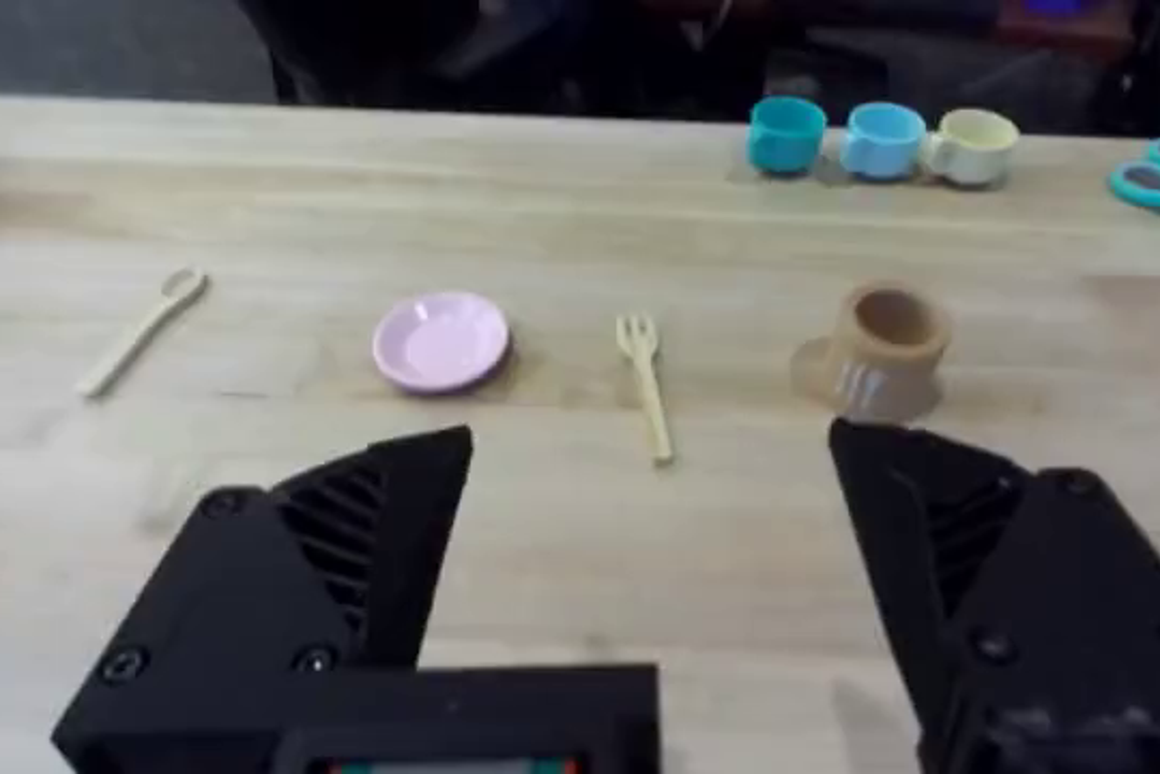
> Can you estimate how wide the pink plate actually is? (in inches) A rough figure will do.
3 inches
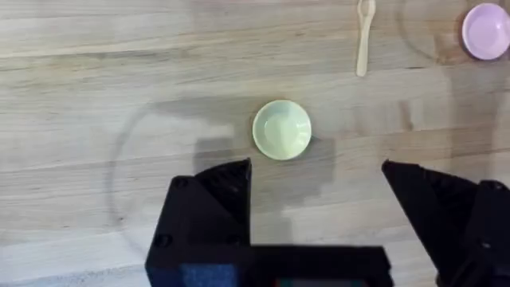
> Can you estimate how wide the pale yellow-green dish actually is? (in inches) A rough figure will do.
3 inches
